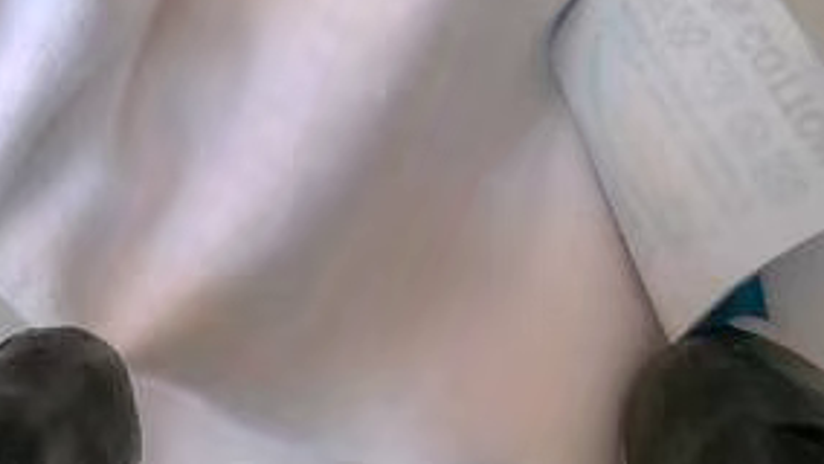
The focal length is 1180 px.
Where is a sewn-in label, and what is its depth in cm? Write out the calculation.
Location: (712, 120)
Edge pixels: (597, 181), (809, 38)
Size in the image = √((809 - 597)² + (181 - 38)²) = 256 px
True size ≈ 2.0 cm
Distance from the camera = focal length · true size / size in the image = 1180 · 2.0 / 256 = 9.2 cm
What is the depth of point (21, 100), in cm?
9.8
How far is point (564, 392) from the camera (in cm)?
10.3
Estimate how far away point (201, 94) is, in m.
0.10
